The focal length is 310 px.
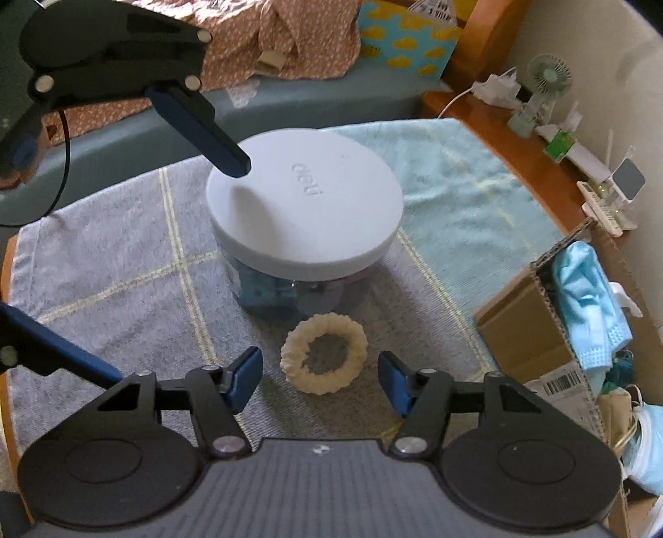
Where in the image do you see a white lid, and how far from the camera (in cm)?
(304, 207), 13.3 cm

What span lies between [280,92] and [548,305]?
0.53 meters

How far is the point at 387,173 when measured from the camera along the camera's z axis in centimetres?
15.3

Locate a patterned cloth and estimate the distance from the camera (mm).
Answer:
(265, 37), 476 mm

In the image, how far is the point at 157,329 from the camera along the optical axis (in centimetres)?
16.5

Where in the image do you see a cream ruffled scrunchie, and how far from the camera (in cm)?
[324,355], 16.6 cm

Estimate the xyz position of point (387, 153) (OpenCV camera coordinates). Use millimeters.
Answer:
(64, -126, 275)

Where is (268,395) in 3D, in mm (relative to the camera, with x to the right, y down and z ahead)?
(-28, 59, 157)

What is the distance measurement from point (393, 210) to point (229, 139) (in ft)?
0.26

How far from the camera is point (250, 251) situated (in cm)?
12.1

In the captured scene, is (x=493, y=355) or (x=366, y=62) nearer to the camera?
(x=493, y=355)

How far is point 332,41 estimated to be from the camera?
0.51 meters

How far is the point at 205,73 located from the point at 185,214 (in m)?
0.47

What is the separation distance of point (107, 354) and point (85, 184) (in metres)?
0.41

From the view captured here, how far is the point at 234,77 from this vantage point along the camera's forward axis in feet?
1.57

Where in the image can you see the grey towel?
(124, 265)

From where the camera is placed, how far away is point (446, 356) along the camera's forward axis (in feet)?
0.59

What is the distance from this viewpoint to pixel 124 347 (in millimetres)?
156

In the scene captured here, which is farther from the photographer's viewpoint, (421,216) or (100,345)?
(421,216)

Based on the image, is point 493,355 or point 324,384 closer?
point 324,384

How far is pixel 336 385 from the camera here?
15.5cm

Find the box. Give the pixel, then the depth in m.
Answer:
[534, 335], 0.141 m

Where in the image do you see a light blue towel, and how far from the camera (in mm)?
[464, 178], 276 mm
